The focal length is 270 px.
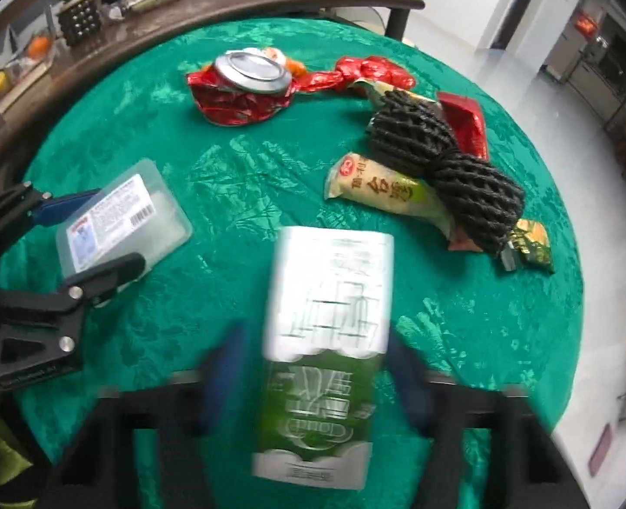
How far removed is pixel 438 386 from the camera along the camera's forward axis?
0.07 metres

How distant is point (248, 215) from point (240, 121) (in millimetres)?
92

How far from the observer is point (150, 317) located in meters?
0.14

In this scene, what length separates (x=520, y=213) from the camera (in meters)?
0.12

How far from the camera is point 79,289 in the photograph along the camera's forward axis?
3.59 inches

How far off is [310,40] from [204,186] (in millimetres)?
283

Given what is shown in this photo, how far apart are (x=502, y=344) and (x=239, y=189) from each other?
21.8cm

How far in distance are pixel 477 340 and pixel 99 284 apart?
0.748 feet

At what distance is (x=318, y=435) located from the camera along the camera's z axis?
85 mm

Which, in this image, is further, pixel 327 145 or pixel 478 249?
pixel 327 145

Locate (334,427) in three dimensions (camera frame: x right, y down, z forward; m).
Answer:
(0.008, 0.065, 0.086)

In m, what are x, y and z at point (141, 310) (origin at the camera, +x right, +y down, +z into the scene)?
(-0.107, 0.035, 0.141)

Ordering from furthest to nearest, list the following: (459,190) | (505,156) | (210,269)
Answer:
(505,156) > (210,269) > (459,190)

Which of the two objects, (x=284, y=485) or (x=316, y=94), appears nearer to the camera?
(x=284, y=485)

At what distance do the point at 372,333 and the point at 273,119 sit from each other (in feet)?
0.63

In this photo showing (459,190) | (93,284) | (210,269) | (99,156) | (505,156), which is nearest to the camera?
(93,284)

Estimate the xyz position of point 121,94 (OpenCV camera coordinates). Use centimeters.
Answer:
(-23.3, -19.6, 22.0)

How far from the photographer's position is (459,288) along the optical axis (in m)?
0.17

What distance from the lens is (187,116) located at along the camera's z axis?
20.6 cm

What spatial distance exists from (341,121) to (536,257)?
20.7 cm

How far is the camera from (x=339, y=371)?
94 mm

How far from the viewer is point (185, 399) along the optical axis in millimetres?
65

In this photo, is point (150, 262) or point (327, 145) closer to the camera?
point (150, 262)
